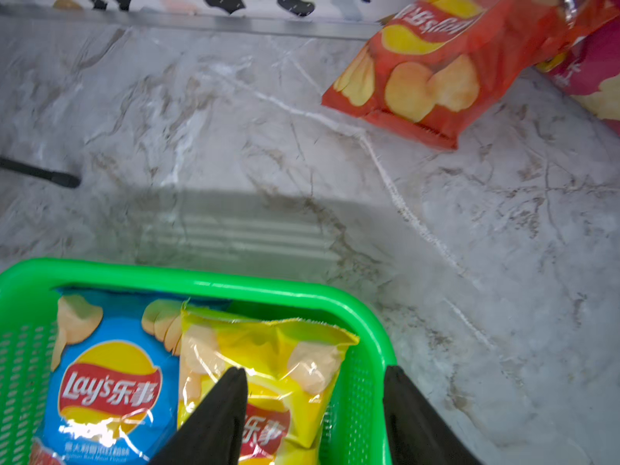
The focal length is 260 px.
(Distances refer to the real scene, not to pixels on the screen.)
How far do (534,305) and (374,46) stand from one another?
11.58 inches

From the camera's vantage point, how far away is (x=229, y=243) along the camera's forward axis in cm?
31.9

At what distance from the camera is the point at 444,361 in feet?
0.907

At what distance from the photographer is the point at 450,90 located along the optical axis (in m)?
0.184

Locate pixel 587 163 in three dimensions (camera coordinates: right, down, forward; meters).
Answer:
(0.303, -0.070, 0.277)

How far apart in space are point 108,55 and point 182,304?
0.354m

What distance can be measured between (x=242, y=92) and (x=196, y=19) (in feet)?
0.455

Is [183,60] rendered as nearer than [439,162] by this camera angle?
No

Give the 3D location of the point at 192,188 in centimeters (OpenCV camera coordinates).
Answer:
(-14.8, -5.2, 33.3)

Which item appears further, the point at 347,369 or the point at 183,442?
the point at 347,369

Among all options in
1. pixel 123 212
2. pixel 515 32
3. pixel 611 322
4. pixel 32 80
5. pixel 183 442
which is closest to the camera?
pixel 183 442

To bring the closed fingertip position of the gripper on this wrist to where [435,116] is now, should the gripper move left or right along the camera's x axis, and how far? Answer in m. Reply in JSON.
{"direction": "right", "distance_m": 0.089}

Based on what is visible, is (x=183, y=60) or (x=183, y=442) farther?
(x=183, y=60)

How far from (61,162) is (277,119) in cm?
30.3

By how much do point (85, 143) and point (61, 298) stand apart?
0.215 metres

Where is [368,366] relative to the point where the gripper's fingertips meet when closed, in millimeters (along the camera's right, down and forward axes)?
(46, 52, 117)

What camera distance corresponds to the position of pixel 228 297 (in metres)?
0.220

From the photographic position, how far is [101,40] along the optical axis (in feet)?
1.224

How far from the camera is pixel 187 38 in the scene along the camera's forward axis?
1.166ft

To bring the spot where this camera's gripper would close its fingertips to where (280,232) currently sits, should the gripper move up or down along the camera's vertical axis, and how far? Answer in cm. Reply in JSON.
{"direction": "up", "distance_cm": 5.0}

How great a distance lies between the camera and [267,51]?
33.9cm

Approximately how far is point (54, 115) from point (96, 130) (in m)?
0.073

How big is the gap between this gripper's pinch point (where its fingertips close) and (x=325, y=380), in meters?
0.128

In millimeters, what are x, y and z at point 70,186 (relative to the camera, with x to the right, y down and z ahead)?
(-312, -55, 345)

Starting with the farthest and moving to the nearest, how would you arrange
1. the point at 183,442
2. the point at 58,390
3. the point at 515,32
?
1. the point at 58,390
2. the point at 515,32
3. the point at 183,442

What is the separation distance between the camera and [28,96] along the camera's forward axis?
14.92 inches

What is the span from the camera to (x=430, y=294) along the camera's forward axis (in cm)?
28.5
